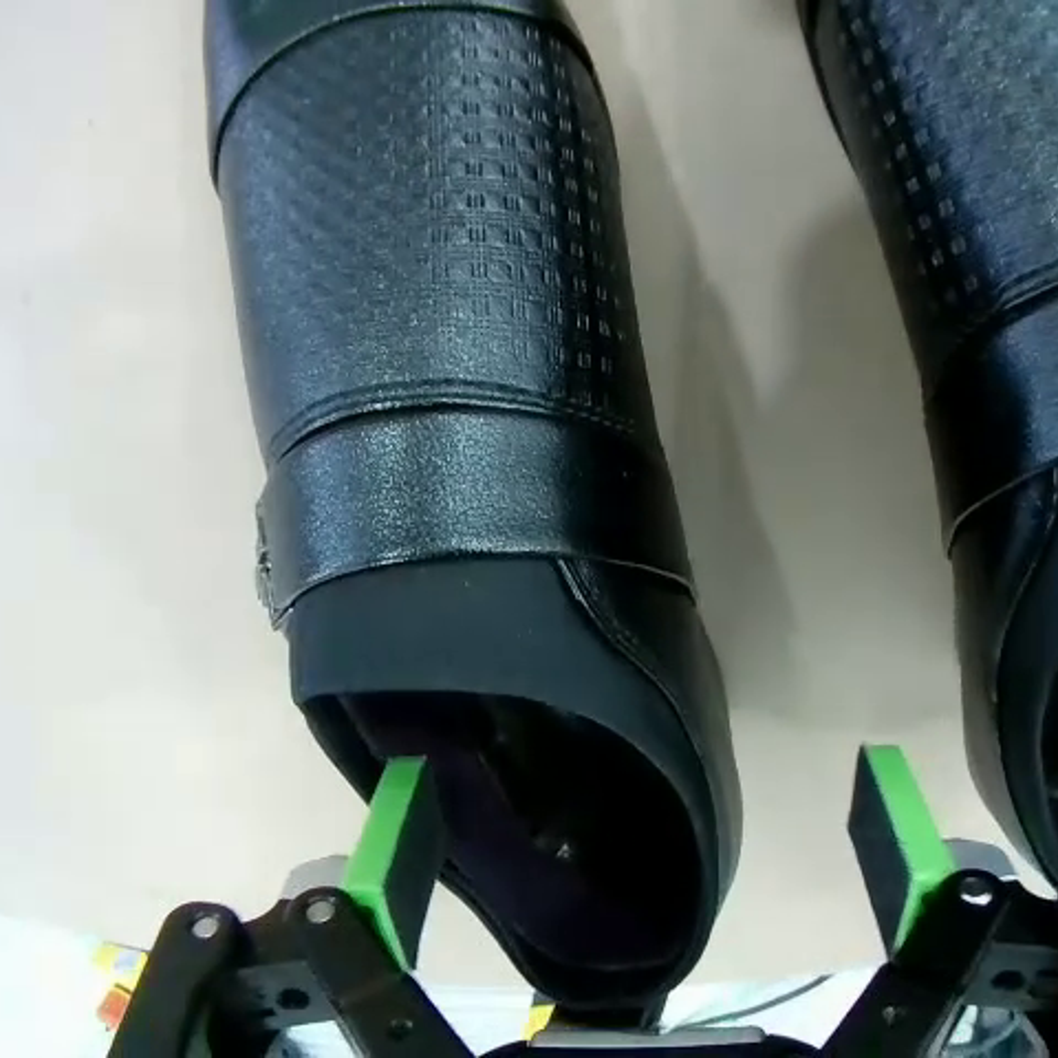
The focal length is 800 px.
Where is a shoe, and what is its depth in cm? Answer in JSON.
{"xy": [474, 578], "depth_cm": 11.1}
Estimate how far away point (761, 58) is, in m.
0.148
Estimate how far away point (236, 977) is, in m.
0.083
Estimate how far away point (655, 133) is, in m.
0.159
